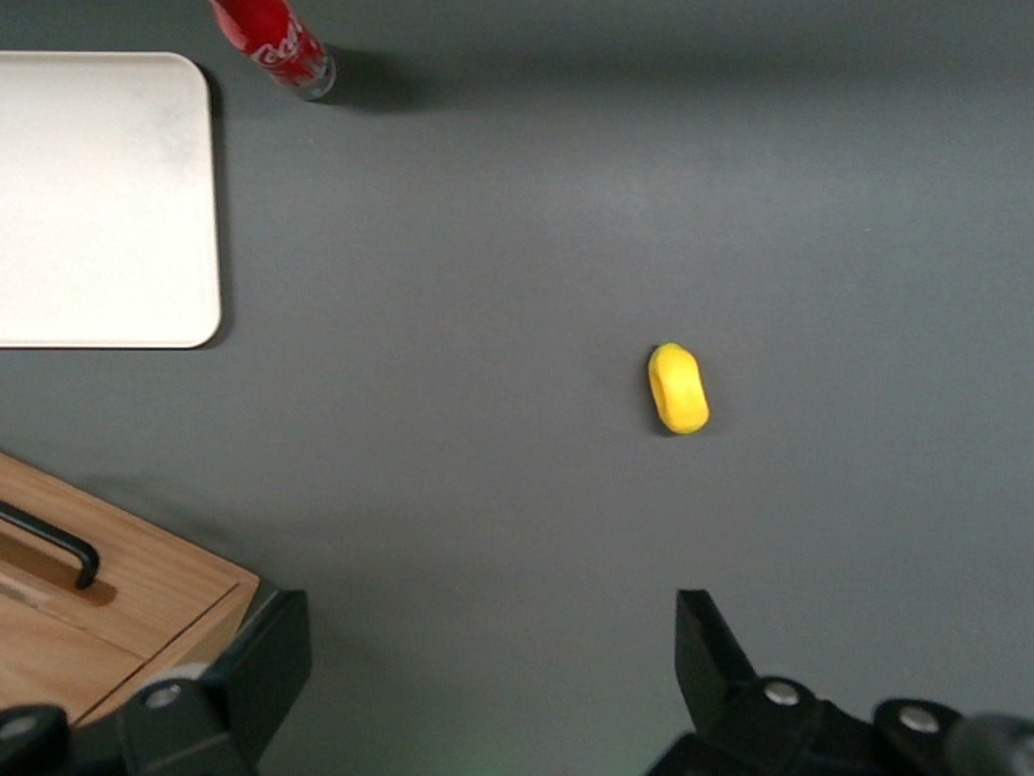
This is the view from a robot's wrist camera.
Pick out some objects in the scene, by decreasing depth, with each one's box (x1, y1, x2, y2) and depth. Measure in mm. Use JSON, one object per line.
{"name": "white tray", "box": [0, 52, 220, 348], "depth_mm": 583}
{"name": "yellow computer mouse", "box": [648, 343, 709, 433], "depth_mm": 544}
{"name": "wooden box", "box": [0, 454, 258, 723], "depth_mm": 516}
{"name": "red soda bottle", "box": [210, 0, 336, 100], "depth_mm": 452}

